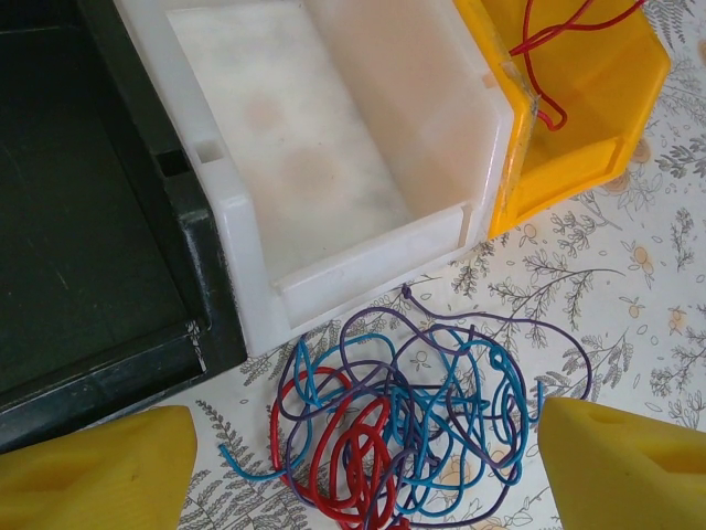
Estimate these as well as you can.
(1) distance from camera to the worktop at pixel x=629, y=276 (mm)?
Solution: Close to 279 millimeters.
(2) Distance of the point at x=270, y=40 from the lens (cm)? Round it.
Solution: That's 23 centimeters.
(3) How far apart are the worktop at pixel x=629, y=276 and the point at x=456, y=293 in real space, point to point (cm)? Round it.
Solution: It comes to 14 centimeters.
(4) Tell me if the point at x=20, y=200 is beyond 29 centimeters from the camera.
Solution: no
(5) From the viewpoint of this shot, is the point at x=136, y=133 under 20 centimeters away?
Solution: yes
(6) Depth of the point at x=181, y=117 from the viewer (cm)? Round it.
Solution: 12 centimeters, roughly.
